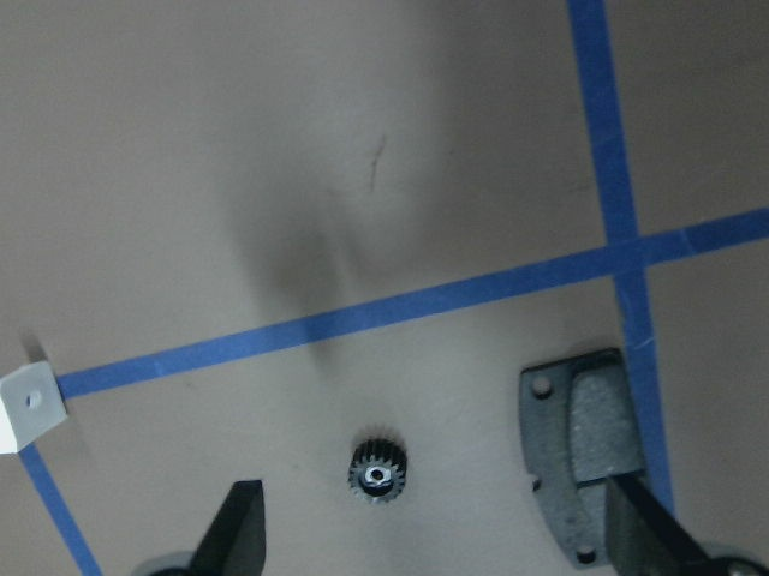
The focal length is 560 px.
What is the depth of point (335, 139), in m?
0.177
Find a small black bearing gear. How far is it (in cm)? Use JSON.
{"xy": [377, 467], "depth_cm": 20.6}
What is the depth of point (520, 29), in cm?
16.2
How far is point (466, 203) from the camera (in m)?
0.180
